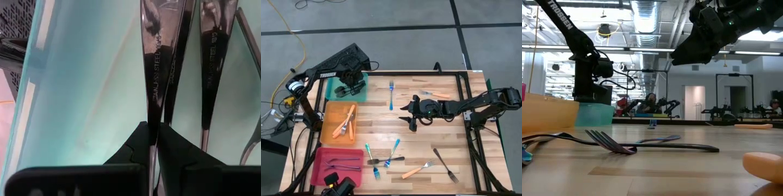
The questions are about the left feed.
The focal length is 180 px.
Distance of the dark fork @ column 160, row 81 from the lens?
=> 0.086 m
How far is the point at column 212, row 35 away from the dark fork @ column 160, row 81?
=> 0.035 m
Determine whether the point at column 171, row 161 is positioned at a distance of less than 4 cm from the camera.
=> no
